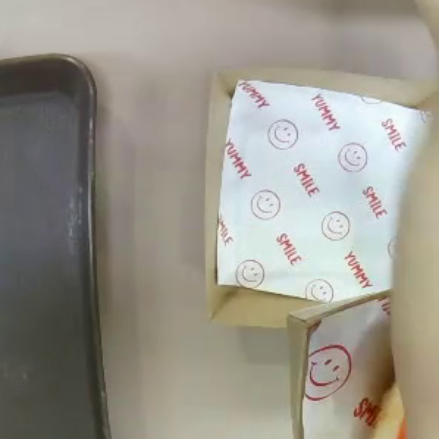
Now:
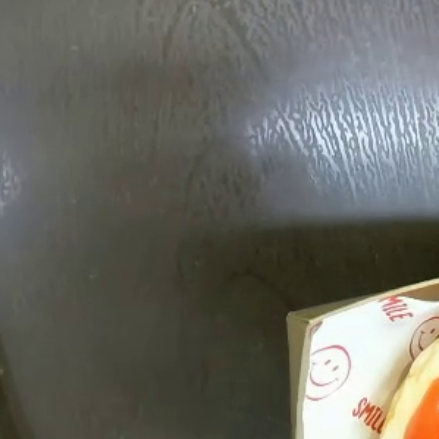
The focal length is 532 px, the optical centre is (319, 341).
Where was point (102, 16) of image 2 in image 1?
out of view
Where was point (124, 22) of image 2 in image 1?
out of view
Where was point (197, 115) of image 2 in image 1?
out of view
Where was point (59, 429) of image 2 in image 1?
out of view
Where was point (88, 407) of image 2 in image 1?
out of view
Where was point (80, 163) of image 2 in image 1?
out of view
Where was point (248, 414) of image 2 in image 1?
out of view
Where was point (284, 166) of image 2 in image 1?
out of view
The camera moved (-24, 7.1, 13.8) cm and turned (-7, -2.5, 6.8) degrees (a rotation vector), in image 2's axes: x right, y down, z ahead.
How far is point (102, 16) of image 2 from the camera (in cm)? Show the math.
Match in image 1: out of view, so can't triangulate
Depth: about 15.5 cm
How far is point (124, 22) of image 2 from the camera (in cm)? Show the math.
Match in image 1: out of view, so can't triangulate
Depth: about 15.7 cm
